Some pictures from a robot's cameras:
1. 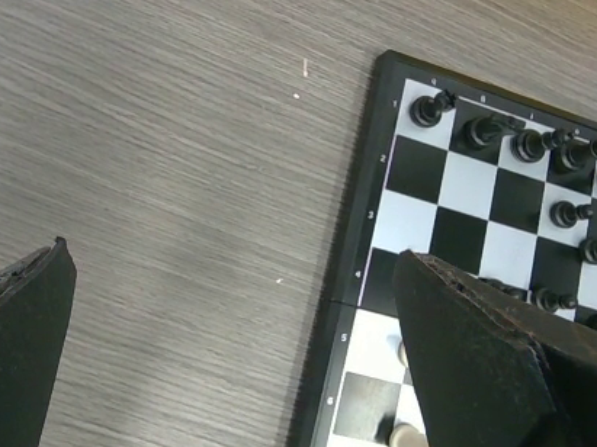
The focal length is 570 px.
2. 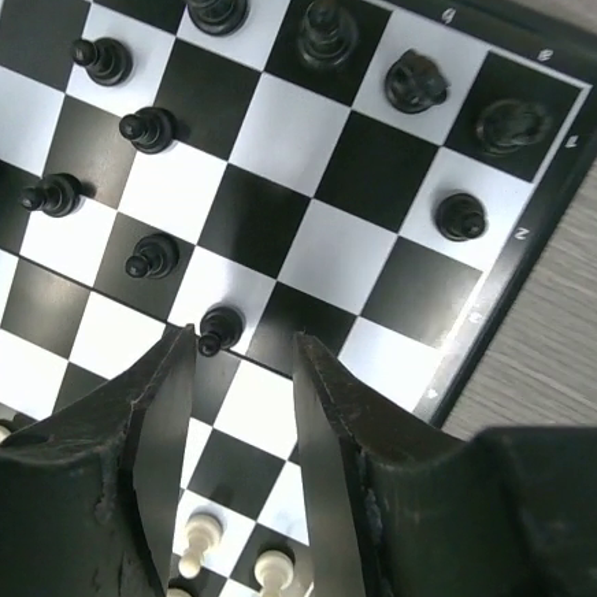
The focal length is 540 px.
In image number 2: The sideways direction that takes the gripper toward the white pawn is left.
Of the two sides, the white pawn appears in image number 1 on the right.
